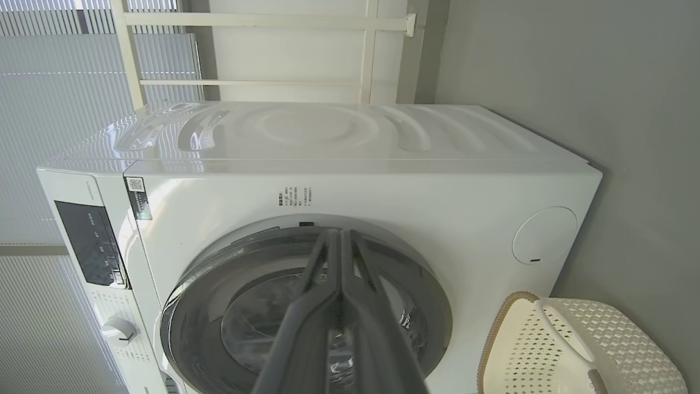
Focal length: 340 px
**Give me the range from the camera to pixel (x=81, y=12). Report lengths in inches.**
38.1 inches

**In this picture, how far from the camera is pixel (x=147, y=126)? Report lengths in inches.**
20.3 inches

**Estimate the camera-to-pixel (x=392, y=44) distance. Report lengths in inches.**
44.6 inches

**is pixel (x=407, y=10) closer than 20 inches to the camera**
no

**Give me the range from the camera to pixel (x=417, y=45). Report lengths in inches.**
41.5 inches

